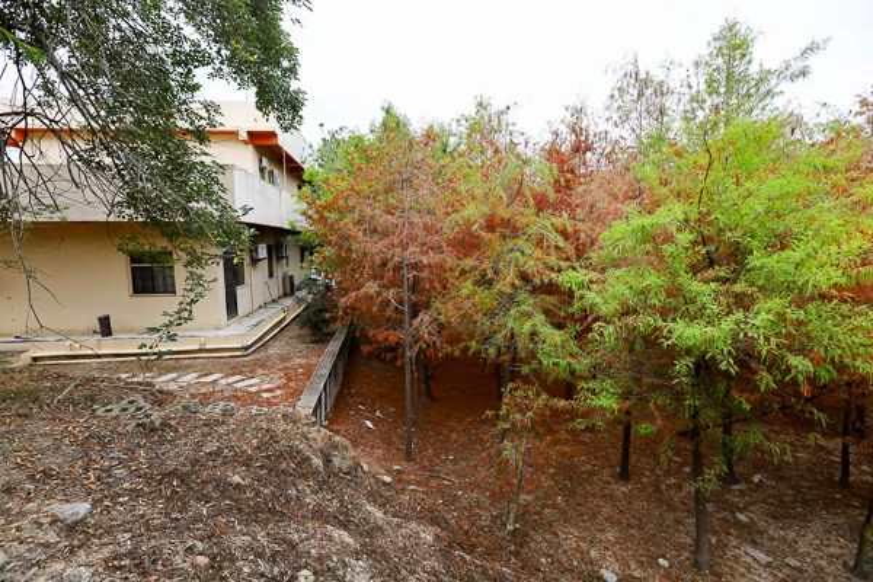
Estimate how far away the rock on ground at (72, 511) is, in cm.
280.5
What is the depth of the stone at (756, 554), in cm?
556.2
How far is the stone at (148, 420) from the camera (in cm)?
412.1
